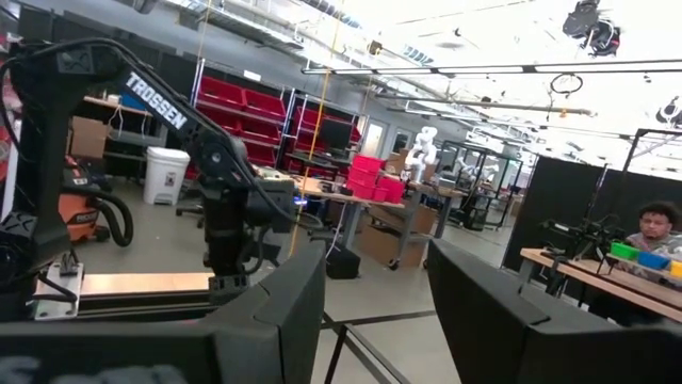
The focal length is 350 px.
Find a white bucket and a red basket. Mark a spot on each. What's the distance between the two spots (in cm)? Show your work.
White bucket: pixel (166, 160), depth: about 370.9 cm
Red basket: pixel (363, 192), depth: about 306.0 cm
Offset in the image plane: about 212.2 cm
Depth offset = 370.9 - 306.0 = 64.9 cm
Distance = sqrt(offset in the image plane^2 + depth offset^2) = sqrt(212.2^2 + 64.9^2) = 221.9 cm
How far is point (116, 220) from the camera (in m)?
2.526
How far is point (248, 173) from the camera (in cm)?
47.1
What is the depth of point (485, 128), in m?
5.471
